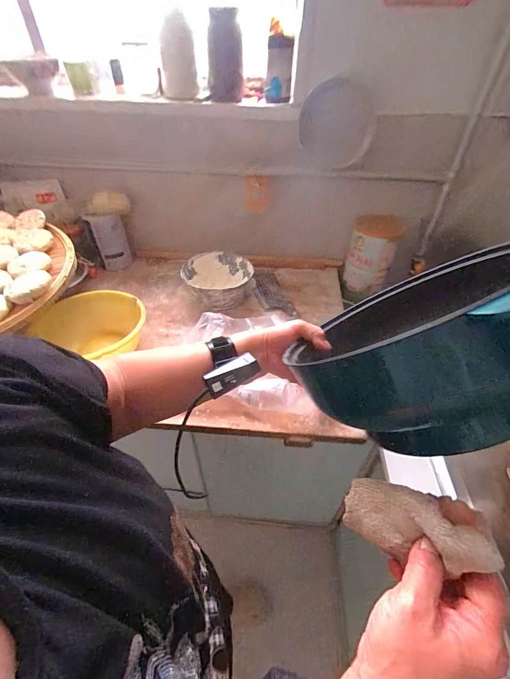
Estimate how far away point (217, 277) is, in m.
0.810
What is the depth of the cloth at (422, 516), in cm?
24.5
